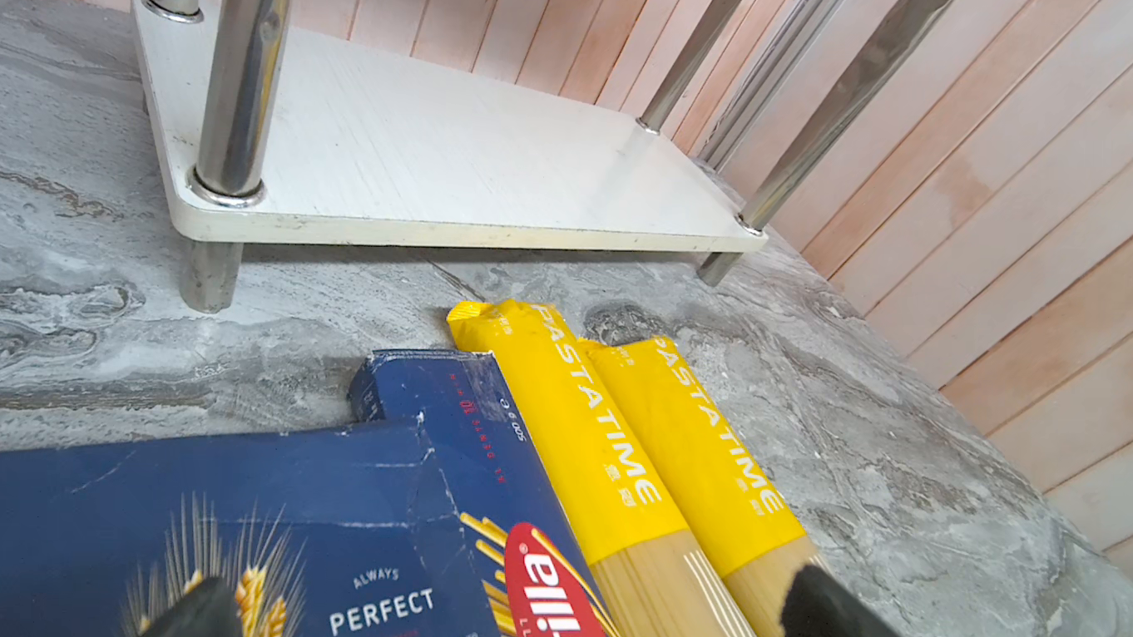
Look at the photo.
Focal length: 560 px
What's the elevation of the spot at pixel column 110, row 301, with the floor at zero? 0.0 inches.
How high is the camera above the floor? 8.8 inches.
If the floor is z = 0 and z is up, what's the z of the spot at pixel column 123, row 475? 2.8 inches.
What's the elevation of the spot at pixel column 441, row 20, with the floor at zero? 2.0 inches.
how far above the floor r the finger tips 5.3 inches.
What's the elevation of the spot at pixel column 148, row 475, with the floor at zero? 2.8 inches.
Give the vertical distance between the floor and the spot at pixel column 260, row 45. 5.1 inches.
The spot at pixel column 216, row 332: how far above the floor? 0.0 inches.
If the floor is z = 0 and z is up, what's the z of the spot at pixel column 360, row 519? 2.7 inches.
